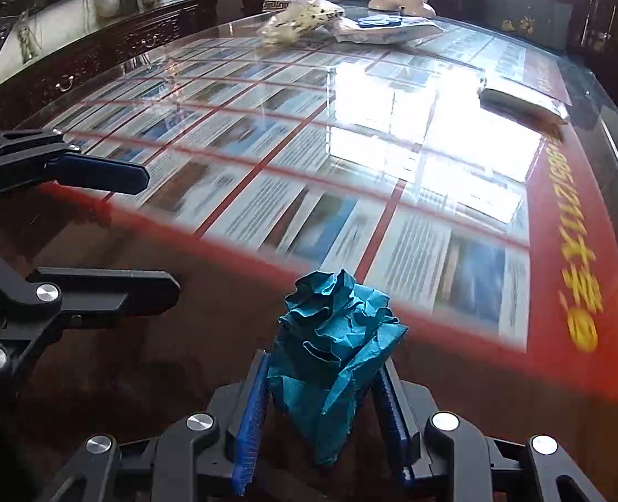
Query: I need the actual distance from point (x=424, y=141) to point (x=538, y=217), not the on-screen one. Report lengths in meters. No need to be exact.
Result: 0.12 metres.
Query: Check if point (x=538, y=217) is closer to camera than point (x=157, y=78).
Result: Yes.
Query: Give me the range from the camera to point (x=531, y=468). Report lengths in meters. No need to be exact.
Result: 0.05 metres.
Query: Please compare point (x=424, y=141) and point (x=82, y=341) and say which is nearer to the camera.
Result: Point (x=82, y=341).
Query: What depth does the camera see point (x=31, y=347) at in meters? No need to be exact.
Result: 0.07 metres.
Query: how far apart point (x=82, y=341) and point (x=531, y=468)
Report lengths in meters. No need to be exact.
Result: 0.21 metres.
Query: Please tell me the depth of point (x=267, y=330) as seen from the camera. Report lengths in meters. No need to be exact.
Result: 0.16 metres.
